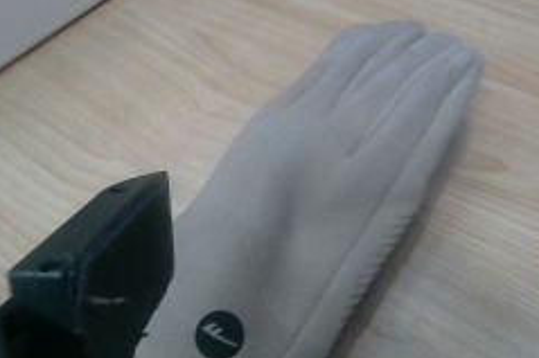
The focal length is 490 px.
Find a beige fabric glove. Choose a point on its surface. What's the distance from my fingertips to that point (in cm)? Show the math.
Where the fingertips would meet: pixel (351, 208), depth ≈ 11.2 cm
Beige fabric glove: pixel (287, 230), depth ≈ 17.6 cm
Forward = object depth - fingertip depth = 17.6 - 11.2 = 6.4 cm
Right of the fingertips ≈ -1.8 cm
Down from the fingertips ≈ 1.2 cm
Distance = √(forward² + right² + down²) = √(6.4² + (-1.8)² + 1.2²) = 6.8 cm
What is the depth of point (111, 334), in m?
0.074
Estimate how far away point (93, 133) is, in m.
0.246
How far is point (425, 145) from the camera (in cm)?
19.1
